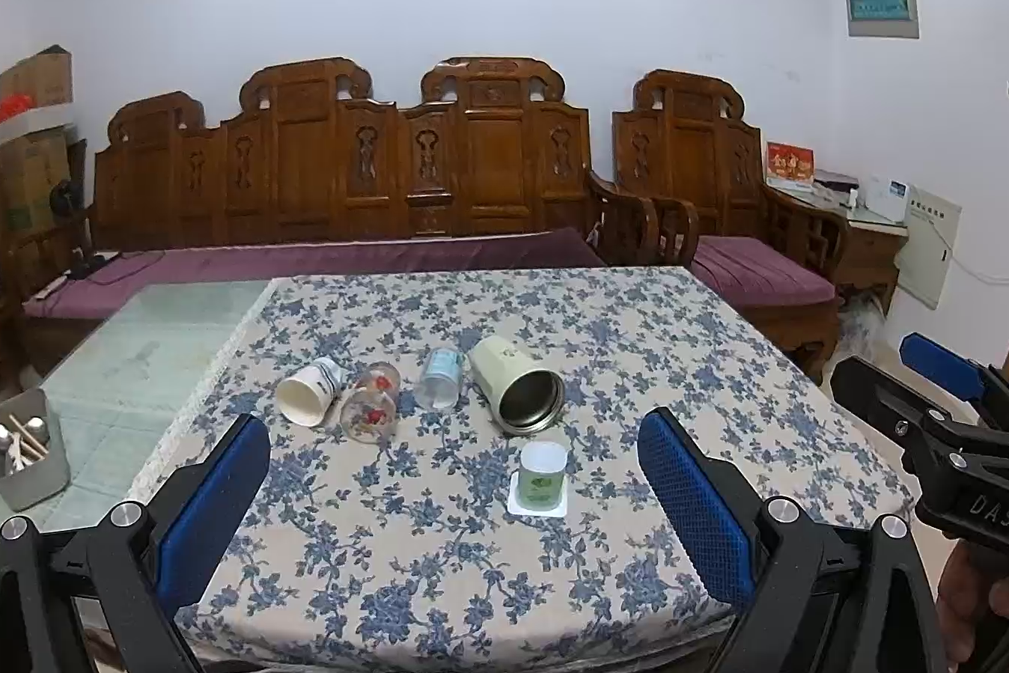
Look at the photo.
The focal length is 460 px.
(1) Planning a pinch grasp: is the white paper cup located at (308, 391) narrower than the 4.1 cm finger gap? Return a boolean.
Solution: false
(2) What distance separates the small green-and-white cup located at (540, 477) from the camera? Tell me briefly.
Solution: I'd say 41.5 cm.
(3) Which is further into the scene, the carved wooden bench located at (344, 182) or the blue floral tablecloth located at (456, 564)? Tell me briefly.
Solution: The carved wooden bench is more distant.
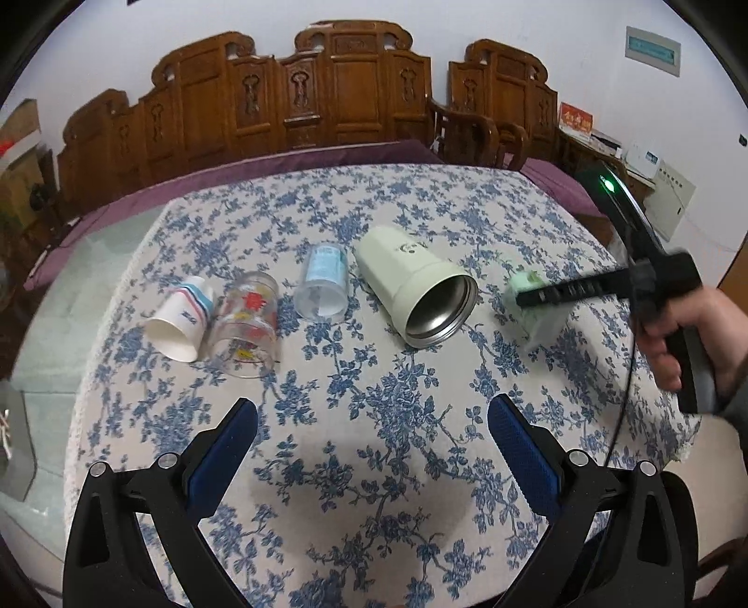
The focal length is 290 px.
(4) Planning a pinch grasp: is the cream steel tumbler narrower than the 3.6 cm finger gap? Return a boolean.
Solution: false
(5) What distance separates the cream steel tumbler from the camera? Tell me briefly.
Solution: I'd say 25.4 cm.
